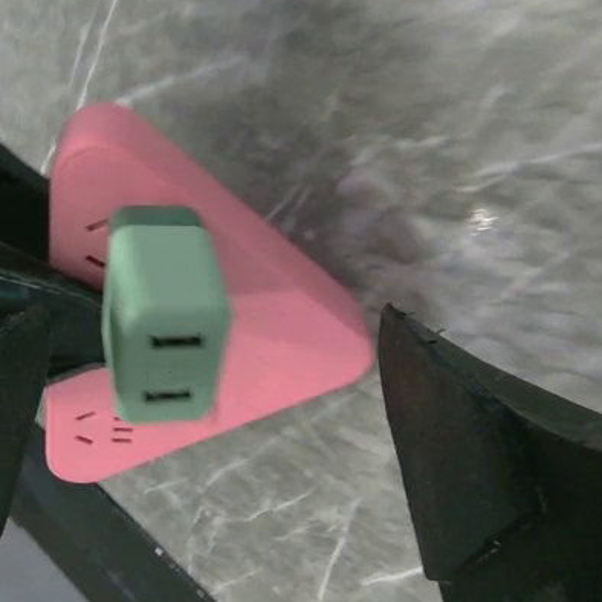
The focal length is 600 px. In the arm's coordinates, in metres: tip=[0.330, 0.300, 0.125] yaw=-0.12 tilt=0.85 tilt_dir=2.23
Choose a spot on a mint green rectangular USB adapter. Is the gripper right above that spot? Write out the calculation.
Mint green rectangular USB adapter: pixel (167, 303)
Going straight down, the gripper lands at: (210, 320)
Error right in the image ~ 0.002 m
Error up in the image ~ 0.010 m
Image right, in the arm's axes = (cos(yaw), sin(yaw)) = (cos(-0.12), sin(-0.12)) = (0.993, -0.120)
Image up, in the arm's axes = (-sin(yaw), cos(yaw)) = (0.120, 0.993)
Move = error right * image right + error up * image up = 0.002 * (0.993, -0.120) + 0.010 * (0.120, 0.993) = (0.003, 0.010) m
New position = tip + move = (0.330, 0.300) + (0.003, 0.010) = (0.333, 0.310) m
Distance to move = sqrt(0.003**2 + 0.010**2) = 0.010 m
Lined up (within 0.02 m)? 0.010 < 0.02, so yes
